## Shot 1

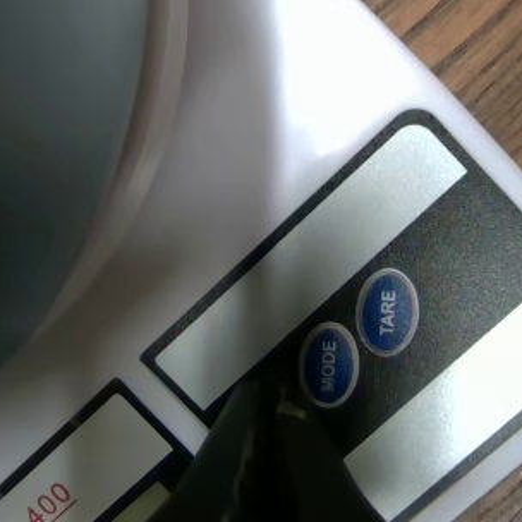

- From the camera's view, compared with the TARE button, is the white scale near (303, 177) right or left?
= left
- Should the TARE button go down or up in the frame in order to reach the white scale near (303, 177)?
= up
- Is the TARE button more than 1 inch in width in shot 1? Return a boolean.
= false
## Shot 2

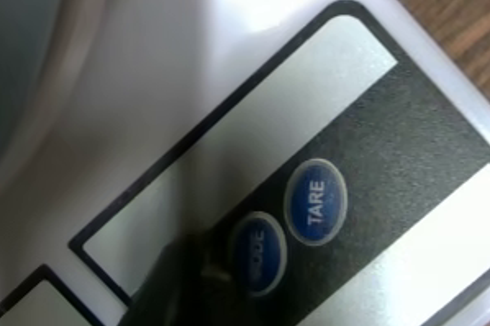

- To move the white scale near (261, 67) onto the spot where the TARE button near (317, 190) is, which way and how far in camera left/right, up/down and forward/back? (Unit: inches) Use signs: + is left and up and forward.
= [-0.4, -0.9, 0.0]
